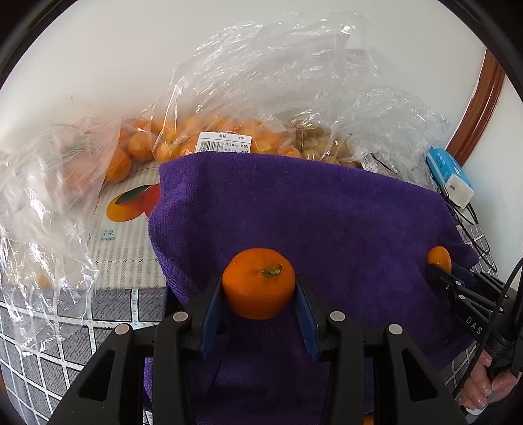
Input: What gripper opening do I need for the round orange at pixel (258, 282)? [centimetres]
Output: Approx. 4 cm.
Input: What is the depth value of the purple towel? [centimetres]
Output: Approx. 18 cm.
